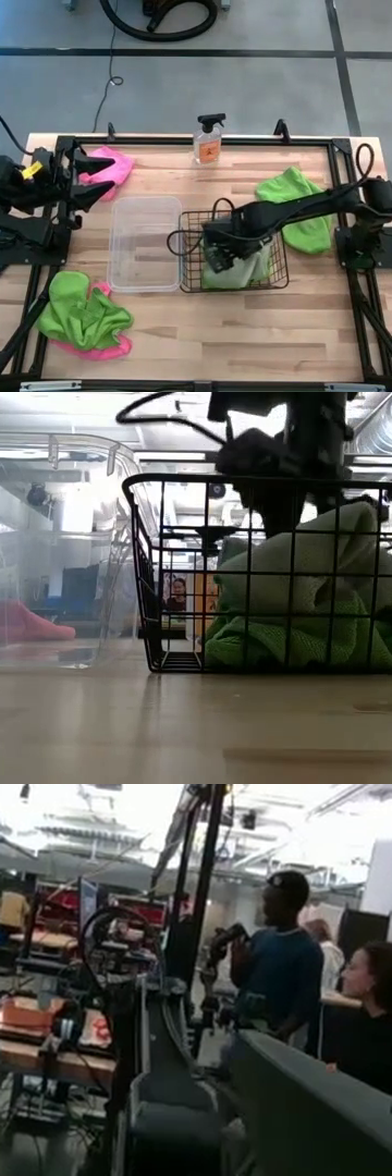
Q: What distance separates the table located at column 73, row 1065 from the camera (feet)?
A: Around 5.9 ft.
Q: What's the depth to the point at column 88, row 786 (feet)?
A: Around 18.2 ft.
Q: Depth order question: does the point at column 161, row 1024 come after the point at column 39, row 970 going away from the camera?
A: Nope.
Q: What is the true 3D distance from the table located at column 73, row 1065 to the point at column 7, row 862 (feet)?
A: Around 15.1 ft.
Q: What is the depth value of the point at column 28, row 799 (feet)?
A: Around 18.1 ft.
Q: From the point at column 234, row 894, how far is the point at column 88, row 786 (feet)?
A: Around 6.2 ft.
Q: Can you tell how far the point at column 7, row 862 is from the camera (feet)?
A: Around 18.9 ft.
